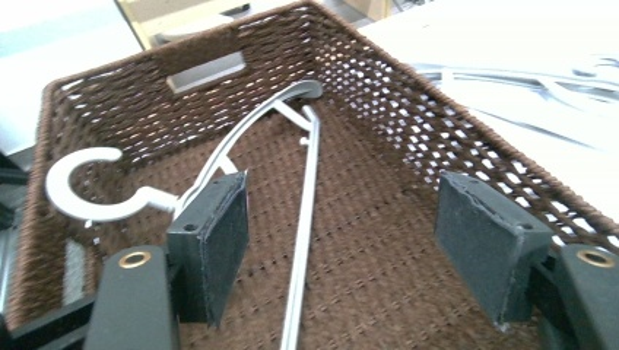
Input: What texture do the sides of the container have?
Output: They have a woven, wicker-like texture with small gaps.
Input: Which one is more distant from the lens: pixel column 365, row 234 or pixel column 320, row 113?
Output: Pixel column 320, row 113.
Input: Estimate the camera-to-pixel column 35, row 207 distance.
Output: Roughly 18.6 centimeters.
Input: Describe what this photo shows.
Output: A gripper's two dark jaws are held open over a brown basket that has a pale hanger with a curved hook inside it. More pale, thin items lie on a bright white surface outside the basket, on the right.
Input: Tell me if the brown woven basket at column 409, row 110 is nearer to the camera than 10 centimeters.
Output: No.
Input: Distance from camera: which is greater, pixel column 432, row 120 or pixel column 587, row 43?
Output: Pixel column 587, row 43.
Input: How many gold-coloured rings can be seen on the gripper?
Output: Two gold-coloured rings.
